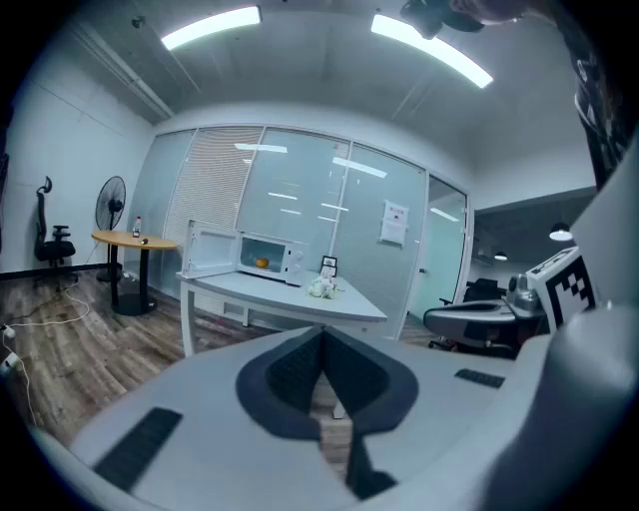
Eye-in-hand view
How far is the surface at (396,315) located from the surface at (339,190) in centimetres?
166
which is deeper the surface at (263,258) or the surface at (231,208)
surface at (231,208)
Give a pixel on a microwave, and its distance along the optical axis in centimetres. If something is missing from the image, reply "N/A".
(262,258), 93cm
